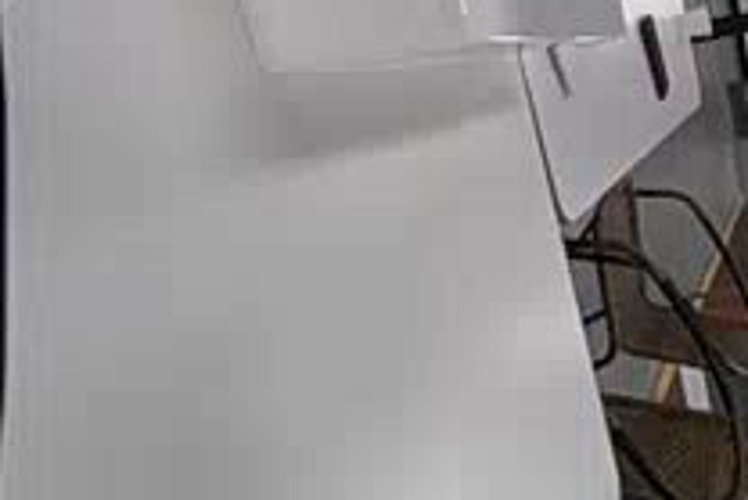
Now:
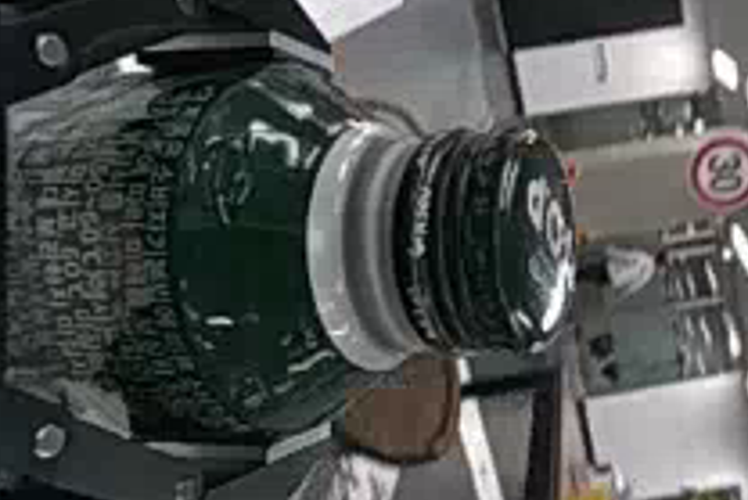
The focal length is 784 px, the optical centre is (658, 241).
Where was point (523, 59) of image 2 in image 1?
out of view
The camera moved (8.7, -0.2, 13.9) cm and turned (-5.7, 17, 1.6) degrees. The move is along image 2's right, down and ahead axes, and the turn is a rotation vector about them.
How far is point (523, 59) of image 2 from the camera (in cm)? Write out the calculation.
In image 1: out of view, so can't triangulate
Depth by eye ~ 854.8 cm
